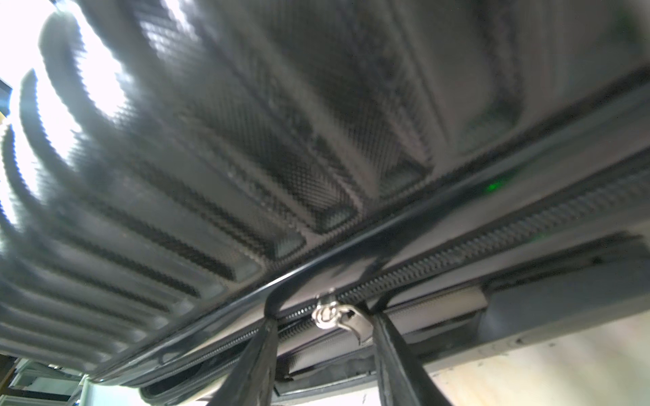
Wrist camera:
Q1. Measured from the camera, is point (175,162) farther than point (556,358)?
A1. No

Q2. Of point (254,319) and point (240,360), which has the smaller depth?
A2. Point (240,360)

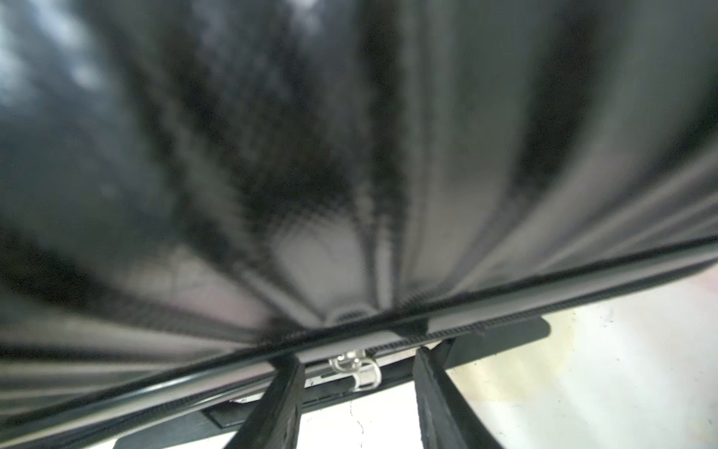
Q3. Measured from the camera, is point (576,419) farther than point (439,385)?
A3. Yes

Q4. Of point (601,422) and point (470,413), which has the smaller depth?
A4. Point (470,413)

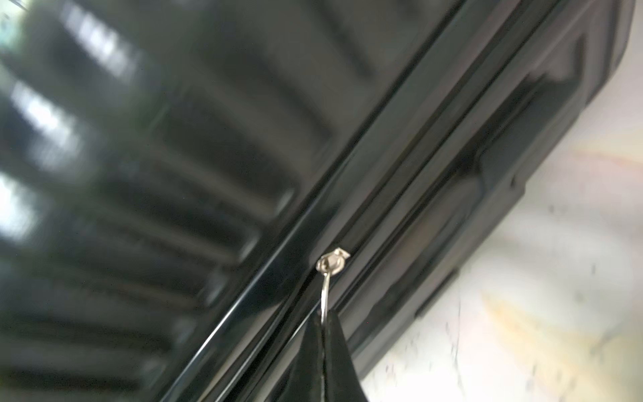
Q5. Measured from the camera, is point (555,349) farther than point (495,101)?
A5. Yes

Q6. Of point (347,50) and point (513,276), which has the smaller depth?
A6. Point (347,50)

